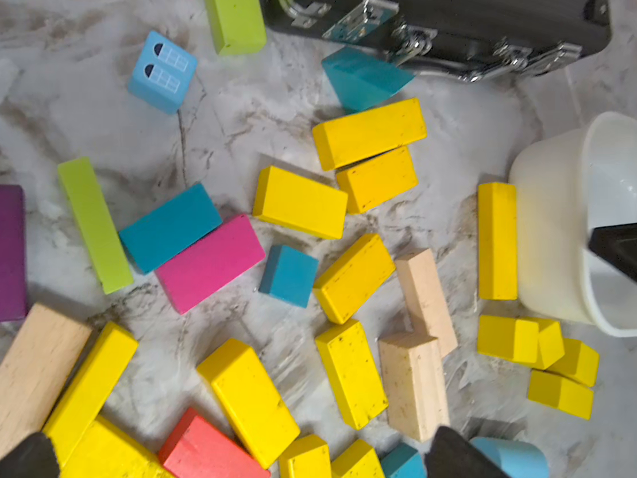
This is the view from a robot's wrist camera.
- Farther one, the point at (303, 73) or the point at (124, 261)? Use a full sentence.
- Comparing the point at (124, 261) and the point at (303, 73), the more distant object is the point at (303, 73).
- Answer this for the image: the point at (506, 177) closer to the camera than the point at (214, 218)? Write 1 for yes and 0 for no.
- 0
- depth of the point at (404, 264)
Use a full sentence.
- In this image, the depth of the point at (404, 264) is roughly 30.0 cm.
- The point at (527, 219) and the point at (540, 126): which is further from the camera? Use a full sentence.
- Out of the point at (527, 219) and the point at (540, 126), the one further from the camera is the point at (540, 126).
